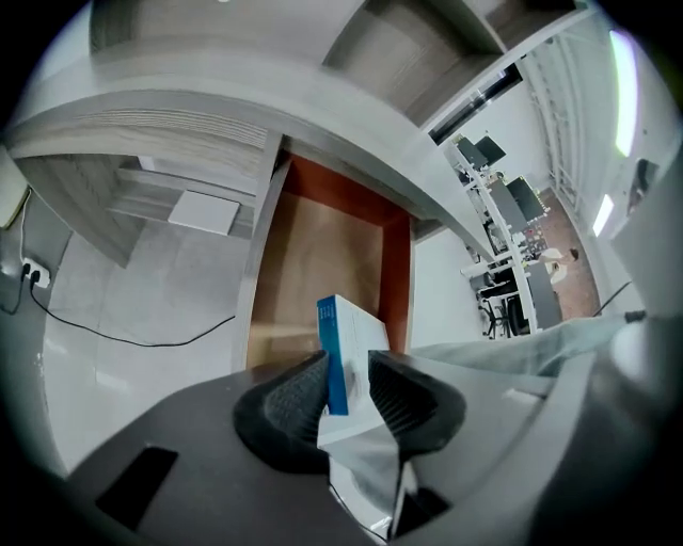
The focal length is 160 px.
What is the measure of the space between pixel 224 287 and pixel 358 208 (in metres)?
0.708

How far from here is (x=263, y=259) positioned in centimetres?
16.8

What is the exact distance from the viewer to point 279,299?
0.562 ft

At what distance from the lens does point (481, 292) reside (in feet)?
6.574

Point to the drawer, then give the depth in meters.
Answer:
(320, 245), 0.209 meters

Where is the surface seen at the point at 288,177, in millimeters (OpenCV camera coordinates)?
(-63, -111, 164)

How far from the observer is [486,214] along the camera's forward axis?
222.3 centimetres

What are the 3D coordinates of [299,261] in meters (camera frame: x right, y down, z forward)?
(-0.053, -0.014, 0.191)

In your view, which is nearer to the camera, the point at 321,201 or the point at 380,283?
the point at 321,201

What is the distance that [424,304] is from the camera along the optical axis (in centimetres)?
132.6

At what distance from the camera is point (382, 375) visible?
0.305ft

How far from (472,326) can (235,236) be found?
2523 mm

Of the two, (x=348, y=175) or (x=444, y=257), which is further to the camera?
(x=444, y=257)

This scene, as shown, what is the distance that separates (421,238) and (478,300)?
2.698 m

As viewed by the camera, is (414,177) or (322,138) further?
(414,177)

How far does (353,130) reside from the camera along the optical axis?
0.077 meters

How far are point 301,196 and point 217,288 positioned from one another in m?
0.677

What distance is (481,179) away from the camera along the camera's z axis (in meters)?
1.844
